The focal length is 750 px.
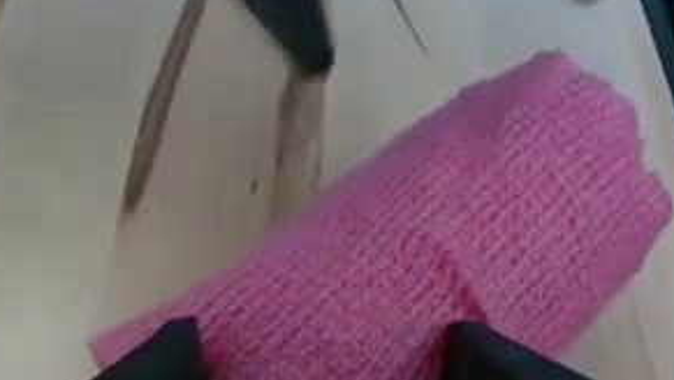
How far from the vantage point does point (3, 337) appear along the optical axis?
139 mm

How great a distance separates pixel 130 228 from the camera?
16.0cm

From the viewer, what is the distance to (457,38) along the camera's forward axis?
0.730 ft

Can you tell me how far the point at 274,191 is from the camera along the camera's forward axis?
17.6 cm

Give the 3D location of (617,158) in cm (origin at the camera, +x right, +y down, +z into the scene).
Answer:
(4.8, -0.5, 14.0)

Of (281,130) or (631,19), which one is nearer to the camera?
(281,130)

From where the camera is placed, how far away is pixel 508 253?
4.82 inches

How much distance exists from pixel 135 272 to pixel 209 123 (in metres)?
0.046

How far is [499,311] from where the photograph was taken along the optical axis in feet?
0.389

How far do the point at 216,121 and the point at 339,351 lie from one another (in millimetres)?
92

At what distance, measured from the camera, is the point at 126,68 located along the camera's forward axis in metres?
0.189

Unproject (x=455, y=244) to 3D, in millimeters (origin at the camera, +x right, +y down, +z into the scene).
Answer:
(18, 9, 120)

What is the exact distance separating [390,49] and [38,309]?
0.120 meters

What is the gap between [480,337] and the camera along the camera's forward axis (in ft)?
0.322

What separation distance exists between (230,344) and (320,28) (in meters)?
0.052

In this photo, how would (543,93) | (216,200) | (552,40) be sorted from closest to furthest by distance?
1. (543,93)
2. (216,200)
3. (552,40)

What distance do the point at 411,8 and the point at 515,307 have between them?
0.128m

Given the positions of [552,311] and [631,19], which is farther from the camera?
[631,19]

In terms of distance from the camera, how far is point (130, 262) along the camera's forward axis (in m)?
0.155

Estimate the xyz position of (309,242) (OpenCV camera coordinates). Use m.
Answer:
(-0.005, 0.008, 0.118)

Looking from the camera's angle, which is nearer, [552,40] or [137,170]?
[137,170]

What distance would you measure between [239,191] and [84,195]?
3.5cm

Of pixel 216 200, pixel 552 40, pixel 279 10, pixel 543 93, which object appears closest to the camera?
pixel 279 10
